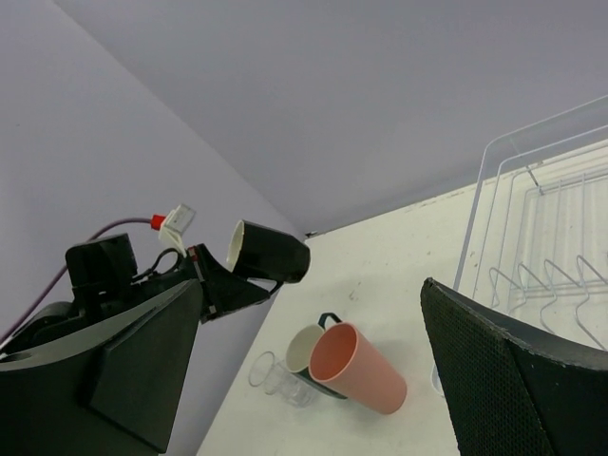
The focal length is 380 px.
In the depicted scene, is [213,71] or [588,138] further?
[213,71]

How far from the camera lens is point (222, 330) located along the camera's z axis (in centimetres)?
93.6

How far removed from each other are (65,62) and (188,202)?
1.338ft

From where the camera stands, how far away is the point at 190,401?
85.0 centimetres

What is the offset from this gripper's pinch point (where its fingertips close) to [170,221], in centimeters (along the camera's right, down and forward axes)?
(-18.2, -3.4, 33.5)

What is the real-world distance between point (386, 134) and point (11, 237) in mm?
755

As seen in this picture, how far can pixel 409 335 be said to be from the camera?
589 mm

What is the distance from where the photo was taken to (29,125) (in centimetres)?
76.0

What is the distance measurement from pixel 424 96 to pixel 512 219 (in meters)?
0.263

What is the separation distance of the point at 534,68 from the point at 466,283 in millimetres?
341

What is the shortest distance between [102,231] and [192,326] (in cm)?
77.1

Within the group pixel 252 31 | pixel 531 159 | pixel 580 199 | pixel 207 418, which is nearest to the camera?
pixel 580 199

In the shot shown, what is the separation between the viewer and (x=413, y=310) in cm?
62.1

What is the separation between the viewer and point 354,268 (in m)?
0.828

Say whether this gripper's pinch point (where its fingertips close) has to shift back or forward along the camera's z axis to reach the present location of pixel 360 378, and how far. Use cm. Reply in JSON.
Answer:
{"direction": "forward", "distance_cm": 31.9}

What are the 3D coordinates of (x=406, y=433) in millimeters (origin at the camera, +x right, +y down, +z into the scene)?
(123, 261, 483)

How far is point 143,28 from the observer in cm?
79.9

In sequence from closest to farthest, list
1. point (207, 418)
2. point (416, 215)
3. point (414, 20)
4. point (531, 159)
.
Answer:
point (414, 20)
point (531, 159)
point (416, 215)
point (207, 418)

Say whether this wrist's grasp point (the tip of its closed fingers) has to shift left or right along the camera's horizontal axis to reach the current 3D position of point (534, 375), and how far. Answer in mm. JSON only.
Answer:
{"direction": "right", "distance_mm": 48}

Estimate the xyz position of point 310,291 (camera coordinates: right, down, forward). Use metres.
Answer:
(-0.003, 0.138, 0.903)

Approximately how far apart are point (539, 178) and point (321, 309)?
0.483 m

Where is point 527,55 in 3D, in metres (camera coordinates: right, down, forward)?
(0.321, -0.265, 0.548)

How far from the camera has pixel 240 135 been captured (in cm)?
93.8

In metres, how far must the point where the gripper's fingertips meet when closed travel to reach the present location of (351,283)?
0.660

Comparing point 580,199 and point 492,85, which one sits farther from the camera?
point 492,85

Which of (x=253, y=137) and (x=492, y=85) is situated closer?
(x=492, y=85)

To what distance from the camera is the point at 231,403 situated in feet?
2.700
